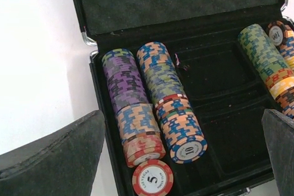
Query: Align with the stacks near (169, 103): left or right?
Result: The stacks near (169, 103)? left.
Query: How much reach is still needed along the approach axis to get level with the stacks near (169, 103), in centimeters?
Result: 8.7 centimeters more.
